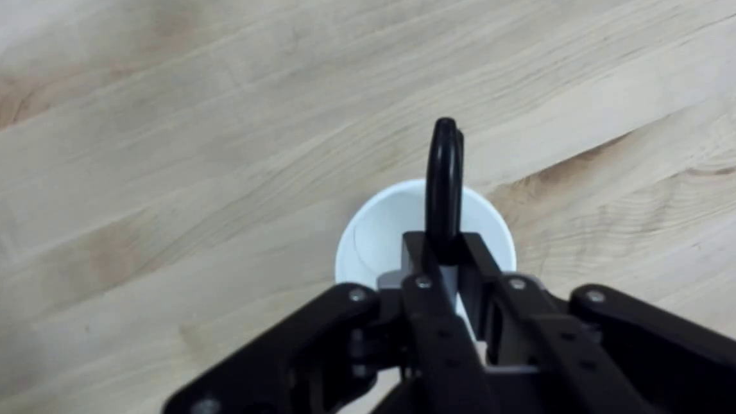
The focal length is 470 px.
### Give me the depth of the point at (730, 196). (Unit: mm)
I'd estimate 351mm.

### What is the depth value of the point at (45, 116), in mm?
It's roughly 306mm from the lens.

### What distance is the point at (693, 265) from the camera at, in mm?
About 354mm from the camera.

### depth of the point at (661, 257)
(Unit: mm)
Looks like 351mm.

### The point at (358, 57): more than 130mm from the lens or not?
yes

